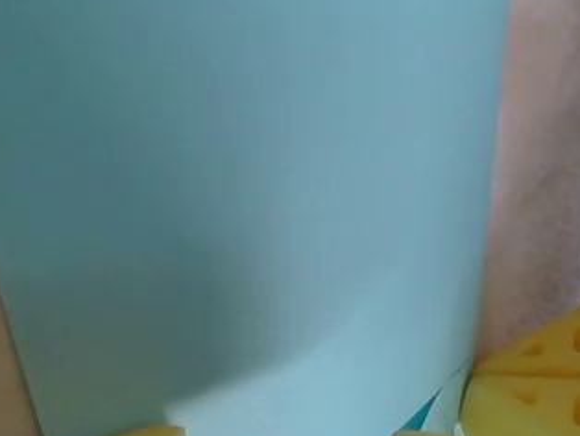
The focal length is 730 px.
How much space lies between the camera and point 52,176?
0.239 feet

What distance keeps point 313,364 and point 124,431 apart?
0.118 ft

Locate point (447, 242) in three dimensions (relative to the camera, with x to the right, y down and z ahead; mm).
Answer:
(30, 5, 140)

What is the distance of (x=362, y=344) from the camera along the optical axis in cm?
12.7

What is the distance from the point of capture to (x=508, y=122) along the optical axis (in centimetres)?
14.4

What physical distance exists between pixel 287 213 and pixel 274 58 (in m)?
0.022

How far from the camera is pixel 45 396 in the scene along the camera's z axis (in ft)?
0.265

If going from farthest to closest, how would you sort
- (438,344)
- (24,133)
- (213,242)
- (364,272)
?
1. (438,344)
2. (364,272)
3. (213,242)
4. (24,133)

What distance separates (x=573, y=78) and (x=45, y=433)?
0.435ft

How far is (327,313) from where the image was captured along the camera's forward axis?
4.59 inches

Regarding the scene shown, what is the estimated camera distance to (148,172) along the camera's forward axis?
0.082 metres

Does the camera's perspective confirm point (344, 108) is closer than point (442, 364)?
Yes

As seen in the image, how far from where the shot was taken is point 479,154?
0.454 ft

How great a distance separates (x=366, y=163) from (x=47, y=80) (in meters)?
0.056

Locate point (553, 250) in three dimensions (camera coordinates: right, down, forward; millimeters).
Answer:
(66, 8, 183)

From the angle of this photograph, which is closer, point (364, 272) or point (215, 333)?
point (215, 333)

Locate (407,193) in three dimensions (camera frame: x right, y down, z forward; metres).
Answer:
(0.020, -0.004, 0.124)

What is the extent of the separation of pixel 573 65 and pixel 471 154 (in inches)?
1.66

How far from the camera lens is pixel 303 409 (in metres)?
0.119

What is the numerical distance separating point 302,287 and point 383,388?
0.037 metres

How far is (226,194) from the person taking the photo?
0.092 meters

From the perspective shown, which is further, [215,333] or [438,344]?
[438,344]

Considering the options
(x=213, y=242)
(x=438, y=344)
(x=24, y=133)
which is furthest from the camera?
(x=438, y=344)
